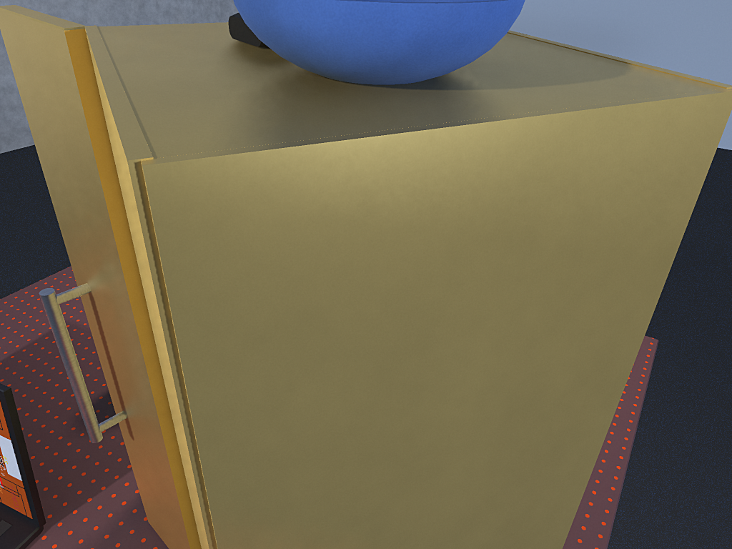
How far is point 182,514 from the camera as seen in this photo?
0.521m

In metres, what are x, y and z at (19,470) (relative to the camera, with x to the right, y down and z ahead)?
(-0.380, 0.215, 0.601)

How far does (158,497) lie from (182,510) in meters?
0.061

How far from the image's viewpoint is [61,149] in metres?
0.368

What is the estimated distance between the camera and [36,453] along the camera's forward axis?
73.6 cm

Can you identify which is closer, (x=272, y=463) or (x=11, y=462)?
(x=272, y=463)

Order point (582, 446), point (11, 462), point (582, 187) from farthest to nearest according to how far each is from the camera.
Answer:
point (11, 462) → point (582, 446) → point (582, 187)

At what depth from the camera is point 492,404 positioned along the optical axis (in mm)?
256

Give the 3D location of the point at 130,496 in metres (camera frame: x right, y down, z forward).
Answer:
(-0.295, 0.278, 0.686)

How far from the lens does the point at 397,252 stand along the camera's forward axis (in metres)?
0.183

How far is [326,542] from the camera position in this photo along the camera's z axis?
9.93 inches

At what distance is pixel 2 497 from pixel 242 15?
0.687 meters

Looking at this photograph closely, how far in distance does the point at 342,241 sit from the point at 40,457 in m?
0.749

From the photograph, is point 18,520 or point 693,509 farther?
point 693,509

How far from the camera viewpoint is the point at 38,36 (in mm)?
322

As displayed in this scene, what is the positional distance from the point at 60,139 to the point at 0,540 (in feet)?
1.684

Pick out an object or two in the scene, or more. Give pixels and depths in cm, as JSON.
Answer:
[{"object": "bowl", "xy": [379, 35], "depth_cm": 17.3}]

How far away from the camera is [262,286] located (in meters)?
0.166
